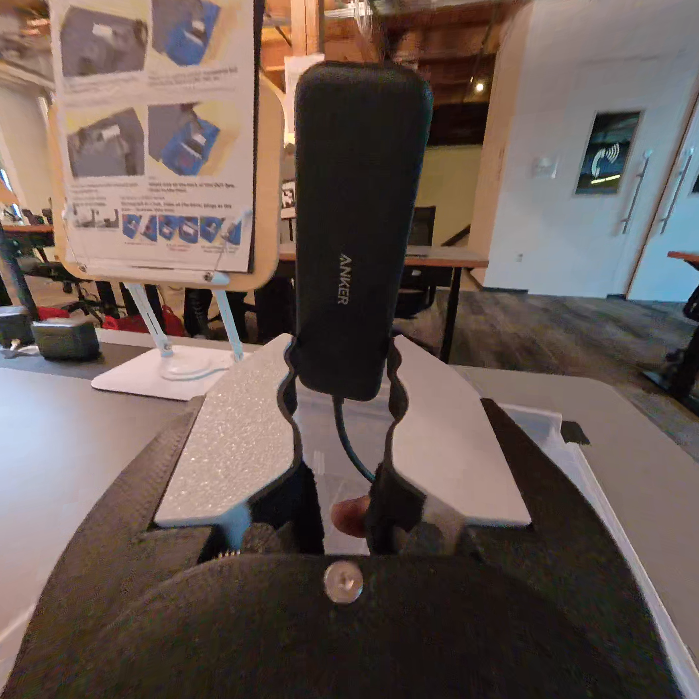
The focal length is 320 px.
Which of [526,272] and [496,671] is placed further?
[526,272]

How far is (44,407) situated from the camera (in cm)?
39.9

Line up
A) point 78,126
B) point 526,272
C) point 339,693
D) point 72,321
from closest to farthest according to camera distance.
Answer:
point 339,693 → point 78,126 → point 72,321 → point 526,272

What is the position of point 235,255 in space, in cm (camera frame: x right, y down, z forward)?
(-13.6, -11.1, 38.7)

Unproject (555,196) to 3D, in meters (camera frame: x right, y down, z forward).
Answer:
(2.390, -1.769, 3.878)

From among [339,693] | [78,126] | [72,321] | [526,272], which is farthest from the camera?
[526,272]

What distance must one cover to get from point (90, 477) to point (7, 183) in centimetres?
590.6

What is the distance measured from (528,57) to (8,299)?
5.414 m

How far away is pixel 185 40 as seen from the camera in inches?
14.66

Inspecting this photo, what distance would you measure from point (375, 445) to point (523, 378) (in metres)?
0.297

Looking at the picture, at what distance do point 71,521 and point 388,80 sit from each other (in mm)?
354

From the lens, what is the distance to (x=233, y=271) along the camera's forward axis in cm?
38.9

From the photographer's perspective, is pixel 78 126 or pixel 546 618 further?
pixel 78 126

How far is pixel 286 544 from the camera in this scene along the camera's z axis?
219 millimetres

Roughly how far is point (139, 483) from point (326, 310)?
0.078 meters

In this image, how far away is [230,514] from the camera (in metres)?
0.061

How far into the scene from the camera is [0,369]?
0.489 meters

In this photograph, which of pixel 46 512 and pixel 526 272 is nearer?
pixel 46 512

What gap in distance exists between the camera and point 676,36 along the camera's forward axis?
3.230m

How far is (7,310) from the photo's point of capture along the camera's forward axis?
1.925 feet

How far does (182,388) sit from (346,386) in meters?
0.390

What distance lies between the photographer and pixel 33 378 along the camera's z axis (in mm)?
468

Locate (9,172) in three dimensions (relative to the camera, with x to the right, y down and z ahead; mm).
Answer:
(-4296, -2221, 4077)
